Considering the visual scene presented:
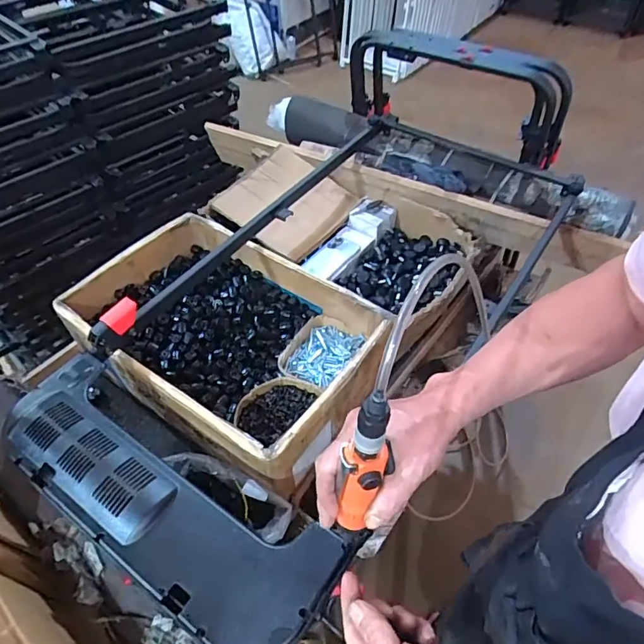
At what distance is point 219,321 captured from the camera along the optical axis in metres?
0.95

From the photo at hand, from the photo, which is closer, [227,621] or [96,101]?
[227,621]

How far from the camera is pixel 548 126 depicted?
103.9 centimetres

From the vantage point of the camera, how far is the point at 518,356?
46.9 centimetres

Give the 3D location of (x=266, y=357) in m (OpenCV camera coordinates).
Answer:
(-0.108, 0.069, 0.945)

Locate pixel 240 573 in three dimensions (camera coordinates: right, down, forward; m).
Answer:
(-0.090, 0.277, 0.536)

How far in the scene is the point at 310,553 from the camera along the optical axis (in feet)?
1.79

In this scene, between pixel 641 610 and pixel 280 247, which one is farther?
pixel 280 247

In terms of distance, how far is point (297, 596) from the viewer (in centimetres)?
52.1

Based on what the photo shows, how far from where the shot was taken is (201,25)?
153.8cm

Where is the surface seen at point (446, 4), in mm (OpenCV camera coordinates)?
(624, -1595, 2450)

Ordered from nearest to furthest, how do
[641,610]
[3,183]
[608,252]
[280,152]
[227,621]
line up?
[641,610] < [227,621] < [608,252] < [280,152] < [3,183]

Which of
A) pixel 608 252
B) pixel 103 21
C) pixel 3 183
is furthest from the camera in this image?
pixel 103 21

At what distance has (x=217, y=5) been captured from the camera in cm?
154.9

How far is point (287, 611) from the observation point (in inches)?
20.16

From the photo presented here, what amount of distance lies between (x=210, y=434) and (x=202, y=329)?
0.26m

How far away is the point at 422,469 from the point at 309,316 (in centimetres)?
57.6

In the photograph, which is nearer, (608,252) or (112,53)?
(608,252)

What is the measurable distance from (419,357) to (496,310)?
10.10 inches

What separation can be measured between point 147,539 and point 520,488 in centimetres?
123.4

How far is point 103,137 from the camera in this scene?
144.4cm

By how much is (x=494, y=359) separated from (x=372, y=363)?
0.40 metres

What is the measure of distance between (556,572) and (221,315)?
2.401 feet
